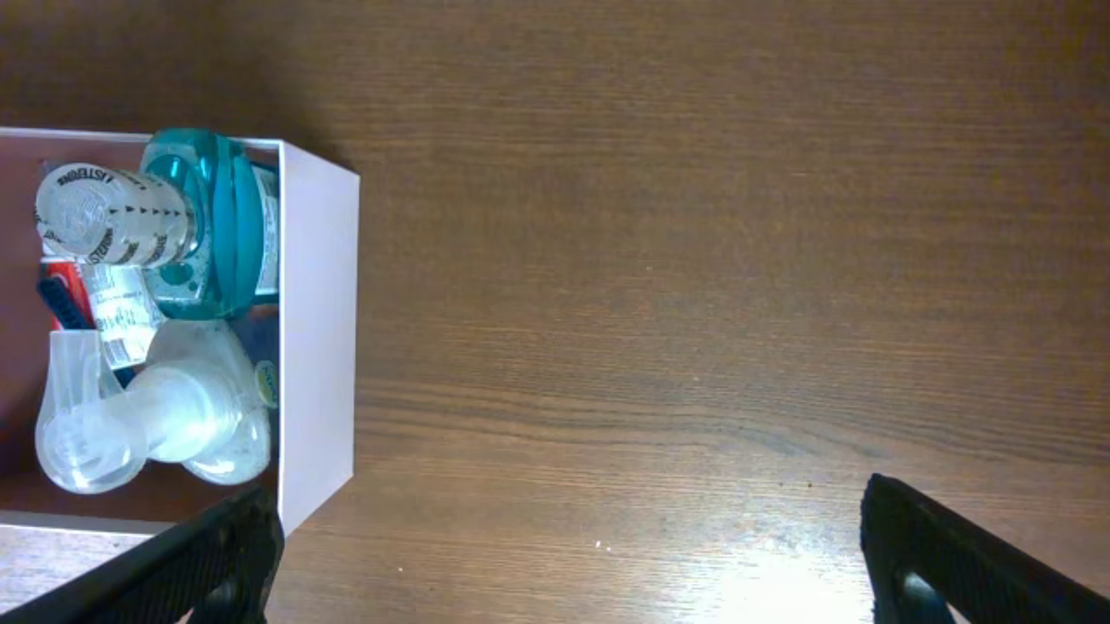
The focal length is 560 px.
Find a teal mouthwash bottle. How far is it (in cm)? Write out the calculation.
Pixel: (176, 217)
Edge pixels: (37, 224), (278, 224)
Apparent size = 278 − 37 = 241 px
True size ≈ 8.8 cm
Distance from the camera = focal length × true size / apparent size = 560 × 8.8 / 241 = 20.4 cm
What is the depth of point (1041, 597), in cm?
6.0
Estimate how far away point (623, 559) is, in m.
0.357
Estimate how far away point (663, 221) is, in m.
0.340
